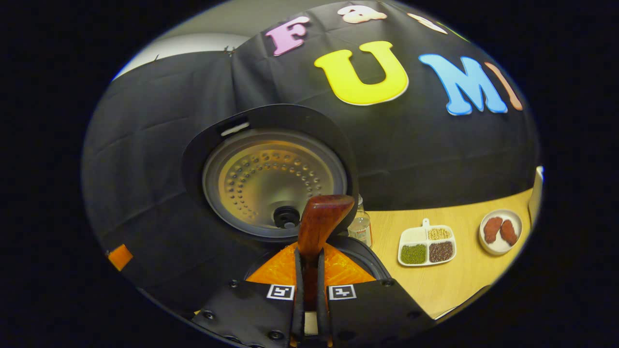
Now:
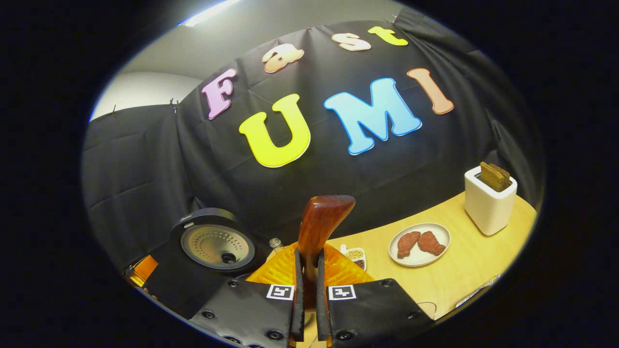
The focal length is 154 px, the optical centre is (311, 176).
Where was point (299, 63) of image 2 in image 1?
[383, 21]
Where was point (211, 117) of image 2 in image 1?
[277, 54]
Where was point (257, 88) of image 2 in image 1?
[337, 32]
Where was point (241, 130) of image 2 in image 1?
[317, 64]
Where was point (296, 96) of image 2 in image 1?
[388, 43]
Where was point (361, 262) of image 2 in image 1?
[449, 243]
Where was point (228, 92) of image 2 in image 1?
[300, 33]
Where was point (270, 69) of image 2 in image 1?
[350, 20]
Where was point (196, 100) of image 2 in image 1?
[258, 42]
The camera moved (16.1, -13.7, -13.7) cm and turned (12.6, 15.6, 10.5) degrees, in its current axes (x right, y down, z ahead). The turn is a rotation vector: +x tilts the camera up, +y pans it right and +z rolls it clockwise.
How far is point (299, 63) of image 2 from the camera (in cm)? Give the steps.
Same point in image 1: (383, 21)
Lens distortion: too large to triangulate
Estimated depth ≈ 60.2 cm
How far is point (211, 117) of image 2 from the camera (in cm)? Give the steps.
Same point in image 1: (277, 54)
Lens distortion: too large to triangulate
Estimated depth ≈ 73.7 cm
